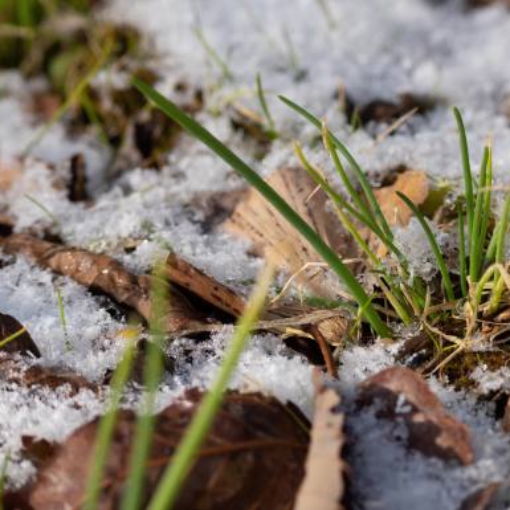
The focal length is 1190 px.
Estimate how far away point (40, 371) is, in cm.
27.5
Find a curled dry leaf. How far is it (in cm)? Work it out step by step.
Location: (107, 280)
Edges: (9, 237), (205, 325)
Span in pixels = √((205 - 9)² + (325 - 237)²) = 215 px
Physical span ≈ 5.5 cm
Distance = focal length × physical span / span in pixels = 1190 × 5.5 / 215 = 30.4 cm
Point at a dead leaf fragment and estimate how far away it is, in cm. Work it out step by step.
Location: (220, 465)
Edges: (37, 473), (305, 447)
Span in pixels = √((305 - 37)² + (473 - 447)²) = 269 px
Physical span ≈ 5.4 cm
Distance = focal length × physical span / span in pixels = 1190 × 5.4 / 269 = 23.9 cm
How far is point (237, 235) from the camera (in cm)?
32.8
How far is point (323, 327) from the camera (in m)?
0.287
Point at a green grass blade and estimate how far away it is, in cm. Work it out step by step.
Location: (272, 199)
Edges: (131, 80), (388, 329)
Span in pixels = √((388 - 131)² + (329 - 80)²) = 358 px
Physical span ≈ 7.4 cm
Distance = focal length × physical span / span in pixels = 1190 × 7.4 / 358 = 24.6 cm
